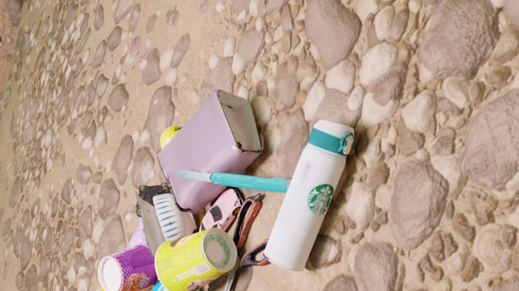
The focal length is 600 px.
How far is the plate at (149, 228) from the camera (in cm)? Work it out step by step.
Edge pixels: (135, 194), (155, 255)
True size across the view: about 13.0 cm
Apparent size = sqrt((155 - 135)^2 + (255 - 194)^2) = 64 px
Depth = focal length * true size / apparent size = 600 * 13.0 / 64 = 121.9 cm
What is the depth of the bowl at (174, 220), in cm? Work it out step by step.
Edge pixels: (167, 193), (181, 237)
True size across the view: about 9.2 cm
Apparent size = sqrt((181 - 167)^2 + (237 - 193)^2) = 46 px
Depth = focal length * true size / apparent size = 600 * 9.2 / 46 = 120.0 cm
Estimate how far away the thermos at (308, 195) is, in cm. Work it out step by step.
Edge pixels: (338, 123), (279, 267)
True size across the view: about 23.1 cm
Apparent size = sqrt((338 - 279)^2 + (267 - 123)^2) = 156 px
Depth = focal length * true size / apparent size = 600 * 23.1 / 156 = 88.8 cm
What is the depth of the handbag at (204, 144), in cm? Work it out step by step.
Edge pixels: (251, 105), (172, 193)
True size across the view: about 21.7 cm
Apparent size = sqrt((251 - 172)^2 + (193 - 105)^2) = 118 px
Depth = focal length * true size / apparent size = 600 * 21.7 / 118 = 110.3 cm
